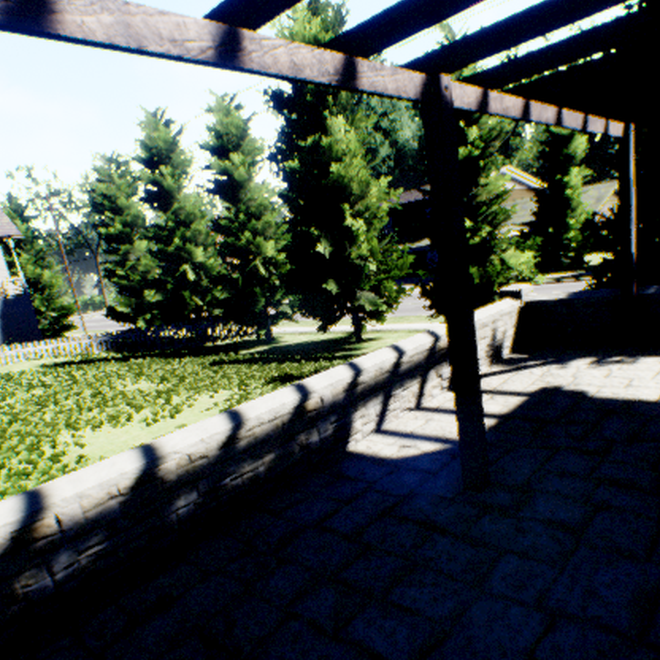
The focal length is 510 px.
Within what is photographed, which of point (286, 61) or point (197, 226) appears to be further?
point (197, 226)

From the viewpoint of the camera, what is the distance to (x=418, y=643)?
2.48 meters

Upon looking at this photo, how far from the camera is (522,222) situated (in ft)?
150

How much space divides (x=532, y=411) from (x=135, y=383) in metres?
10.4

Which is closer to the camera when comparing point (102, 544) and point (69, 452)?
point (102, 544)

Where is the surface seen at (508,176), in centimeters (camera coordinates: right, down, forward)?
(525, -439, 1522)

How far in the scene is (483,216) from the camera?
49.1ft

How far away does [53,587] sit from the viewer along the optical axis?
10.6 ft

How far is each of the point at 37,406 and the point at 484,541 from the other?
10.7 m

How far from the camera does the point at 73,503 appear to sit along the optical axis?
10.9ft

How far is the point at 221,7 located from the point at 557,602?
3.43 meters

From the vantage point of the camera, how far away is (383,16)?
284cm

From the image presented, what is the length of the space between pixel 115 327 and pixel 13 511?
50.4 metres

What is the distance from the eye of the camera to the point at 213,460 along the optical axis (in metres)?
4.12

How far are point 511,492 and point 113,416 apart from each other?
7802mm

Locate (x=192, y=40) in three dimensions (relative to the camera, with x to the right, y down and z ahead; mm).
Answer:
(-557, -1167, 2227)

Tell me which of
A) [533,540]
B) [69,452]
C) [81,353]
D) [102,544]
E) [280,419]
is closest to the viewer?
[533,540]

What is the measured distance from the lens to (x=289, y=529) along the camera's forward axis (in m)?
3.86

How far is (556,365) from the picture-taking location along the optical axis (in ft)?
23.2

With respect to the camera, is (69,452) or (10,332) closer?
(69,452)

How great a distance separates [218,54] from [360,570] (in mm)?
2955

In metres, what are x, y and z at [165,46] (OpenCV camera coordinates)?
(-0.64, -1.10, 2.14)

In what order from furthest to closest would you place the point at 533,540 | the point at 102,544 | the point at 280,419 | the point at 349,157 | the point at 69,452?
the point at 349,157 → the point at 69,452 → the point at 280,419 → the point at 102,544 → the point at 533,540
